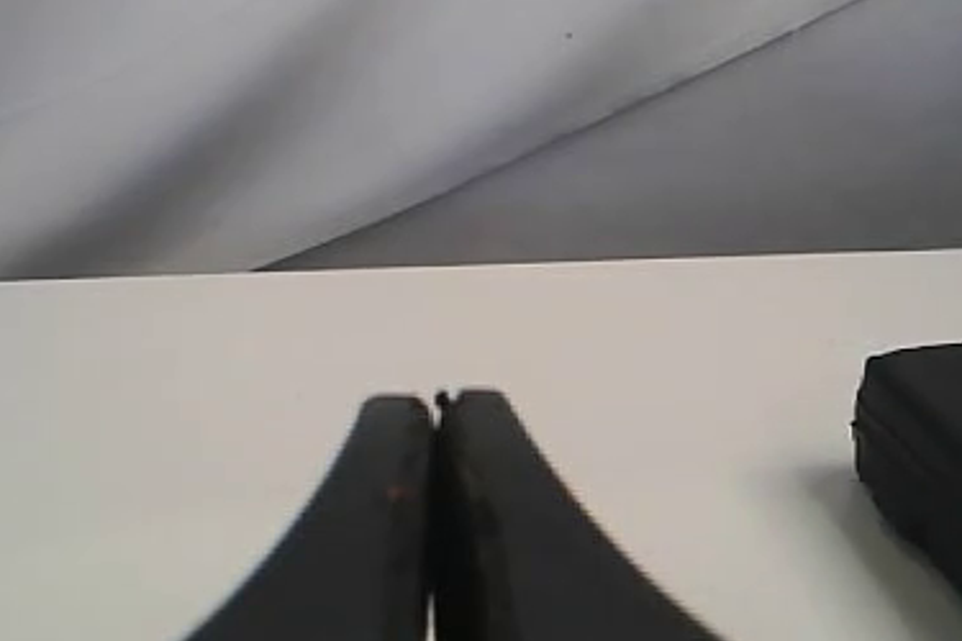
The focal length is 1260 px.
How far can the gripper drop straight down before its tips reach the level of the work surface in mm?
The drop is 224mm.

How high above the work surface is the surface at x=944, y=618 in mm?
Its height is 0mm.

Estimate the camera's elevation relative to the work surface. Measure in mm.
It's 297mm up.

